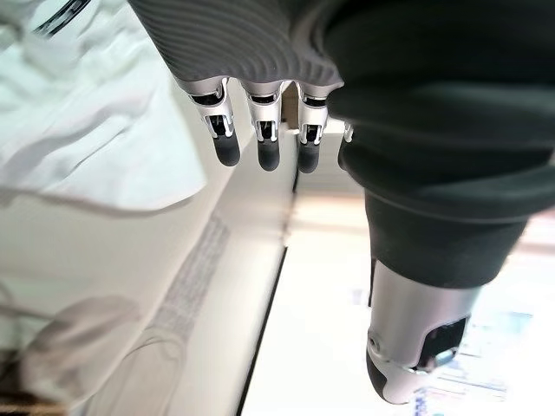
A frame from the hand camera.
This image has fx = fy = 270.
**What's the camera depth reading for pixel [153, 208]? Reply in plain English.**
From the lens, pixel [153, 208] is about 0.387 metres away.

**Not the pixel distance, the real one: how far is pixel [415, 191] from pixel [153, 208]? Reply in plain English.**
A straight line from pixel [415, 191] to pixel [153, 208] would be 0.390 metres long.

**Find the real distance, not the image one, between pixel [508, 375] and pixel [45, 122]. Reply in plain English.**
The actual distance between pixel [508, 375] and pixel [45, 122] is close to 2.464 metres.

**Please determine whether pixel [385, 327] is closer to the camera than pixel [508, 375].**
Yes.

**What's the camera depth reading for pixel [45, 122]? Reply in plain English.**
Measured from the camera, pixel [45, 122] is 0.229 metres away.

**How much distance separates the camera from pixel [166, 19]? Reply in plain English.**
Pixel [166, 19] lies at roughly 0.068 metres from the camera.

